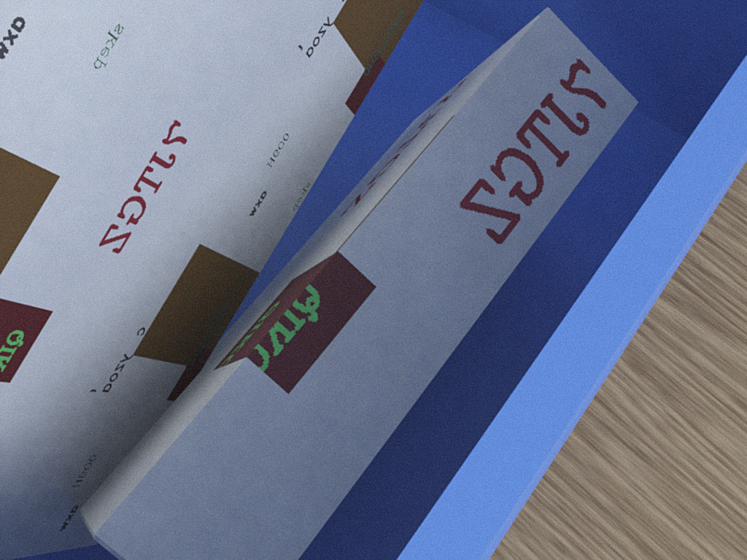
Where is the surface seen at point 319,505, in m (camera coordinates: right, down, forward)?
(-0.011, 0.048, 0.184)

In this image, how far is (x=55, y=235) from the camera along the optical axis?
0.165 meters

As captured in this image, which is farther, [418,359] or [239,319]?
[239,319]

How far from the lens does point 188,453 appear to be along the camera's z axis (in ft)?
0.576

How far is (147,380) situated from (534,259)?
144mm

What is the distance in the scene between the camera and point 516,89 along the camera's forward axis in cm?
22.1

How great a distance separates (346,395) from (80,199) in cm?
7.0

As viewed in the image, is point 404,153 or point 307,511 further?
point 404,153

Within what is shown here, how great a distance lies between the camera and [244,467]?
17.9 centimetres

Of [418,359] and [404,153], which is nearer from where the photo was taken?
[418,359]

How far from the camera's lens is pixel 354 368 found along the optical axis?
192mm

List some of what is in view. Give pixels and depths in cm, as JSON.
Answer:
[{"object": "box", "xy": [364, 313], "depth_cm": 19.5}]

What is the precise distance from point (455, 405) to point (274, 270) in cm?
7.9

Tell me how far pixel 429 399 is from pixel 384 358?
0.286 feet

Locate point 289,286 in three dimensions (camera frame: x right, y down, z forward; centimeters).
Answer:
(-2.2, 0.2, 22.1)

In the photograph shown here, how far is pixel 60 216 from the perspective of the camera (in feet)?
0.538

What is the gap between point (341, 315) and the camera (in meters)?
0.193

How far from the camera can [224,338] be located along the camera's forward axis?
26.1 centimetres
